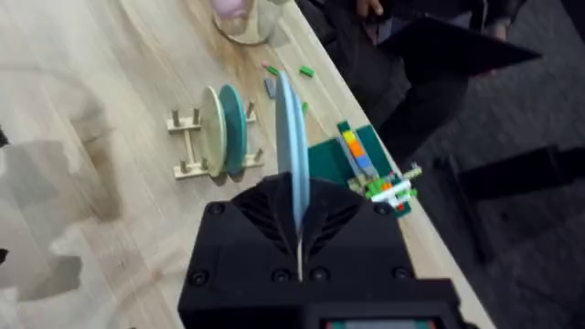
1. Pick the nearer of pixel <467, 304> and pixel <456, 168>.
pixel <467, 304>
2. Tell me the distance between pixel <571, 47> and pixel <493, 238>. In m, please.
1.60 m
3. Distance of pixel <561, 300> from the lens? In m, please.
1.68 m
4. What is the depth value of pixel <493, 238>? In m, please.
1.64 m
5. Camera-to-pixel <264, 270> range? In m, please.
0.11 m
